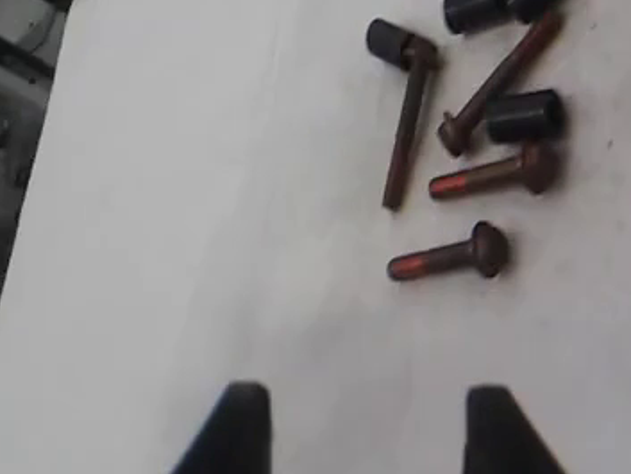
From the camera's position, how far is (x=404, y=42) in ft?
1.414

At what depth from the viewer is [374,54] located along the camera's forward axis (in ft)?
1.471

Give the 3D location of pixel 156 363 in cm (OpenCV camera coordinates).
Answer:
(-9.3, 7.5, 54.7)

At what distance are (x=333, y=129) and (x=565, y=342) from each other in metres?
0.196

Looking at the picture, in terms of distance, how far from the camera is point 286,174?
511mm

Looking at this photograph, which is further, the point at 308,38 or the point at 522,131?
the point at 308,38

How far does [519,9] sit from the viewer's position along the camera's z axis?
1.269 ft

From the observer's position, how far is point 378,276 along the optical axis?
43.4 cm

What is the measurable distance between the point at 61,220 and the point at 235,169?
0.207m

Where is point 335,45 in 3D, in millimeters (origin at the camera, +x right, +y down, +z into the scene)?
(11, -110, 513)

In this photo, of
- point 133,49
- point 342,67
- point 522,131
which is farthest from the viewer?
point 133,49

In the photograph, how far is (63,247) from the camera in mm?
679

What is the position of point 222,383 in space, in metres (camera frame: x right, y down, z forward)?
(-0.050, 0.078, 0.495)

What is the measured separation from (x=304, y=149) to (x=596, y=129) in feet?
0.607

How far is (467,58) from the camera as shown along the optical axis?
425 mm

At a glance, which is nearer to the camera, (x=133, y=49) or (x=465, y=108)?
(x=465, y=108)

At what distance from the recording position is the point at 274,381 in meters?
0.467

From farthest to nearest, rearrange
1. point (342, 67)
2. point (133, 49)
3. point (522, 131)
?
point (133, 49) → point (342, 67) → point (522, 131)

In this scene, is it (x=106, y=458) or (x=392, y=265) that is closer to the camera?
(x=392, y=265)

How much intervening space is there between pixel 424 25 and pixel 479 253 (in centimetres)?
15.0

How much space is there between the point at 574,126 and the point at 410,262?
0.092 meters

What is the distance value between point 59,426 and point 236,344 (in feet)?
0.566

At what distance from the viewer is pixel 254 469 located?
0.103 metres
